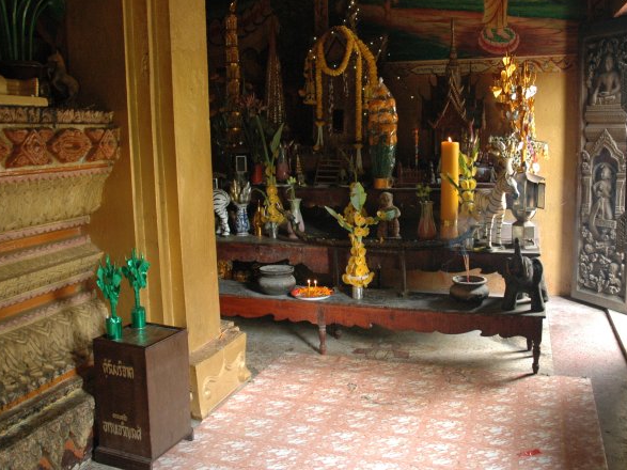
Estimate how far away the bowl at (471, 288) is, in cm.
391.7
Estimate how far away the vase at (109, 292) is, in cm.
269.5
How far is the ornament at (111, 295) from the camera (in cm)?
269.5
